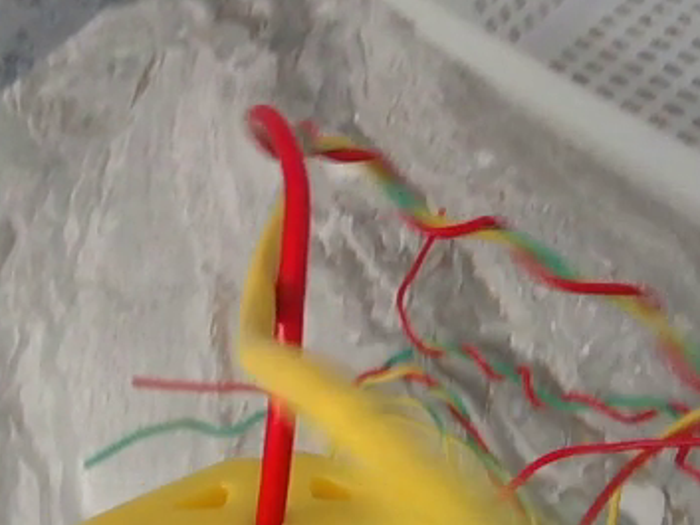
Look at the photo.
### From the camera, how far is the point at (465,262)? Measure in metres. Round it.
0.38

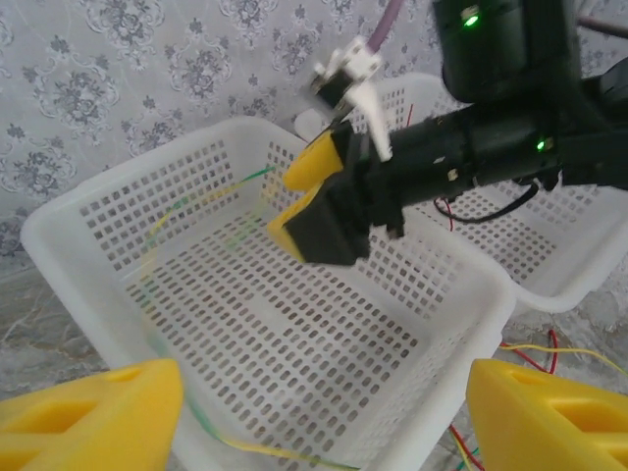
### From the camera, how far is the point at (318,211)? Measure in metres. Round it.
0.25

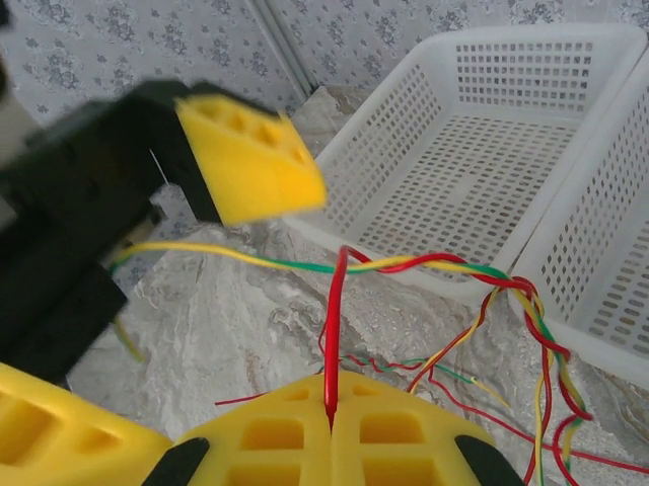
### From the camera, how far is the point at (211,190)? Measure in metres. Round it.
0.17

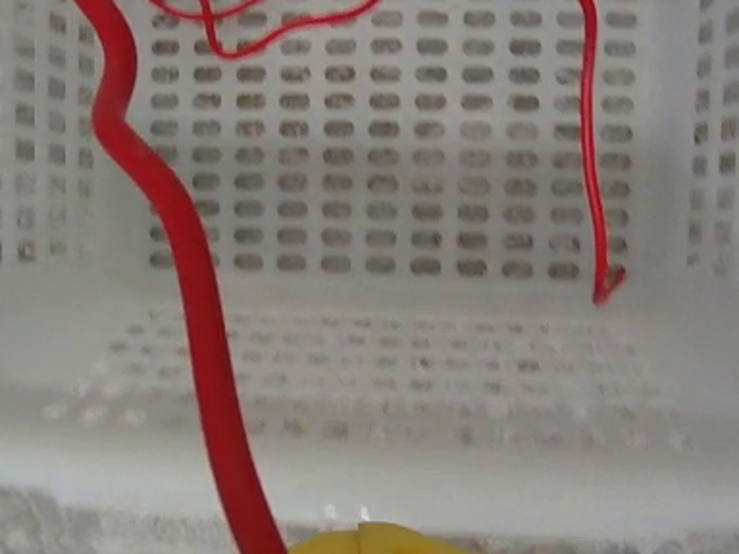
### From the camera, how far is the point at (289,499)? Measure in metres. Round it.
0.17

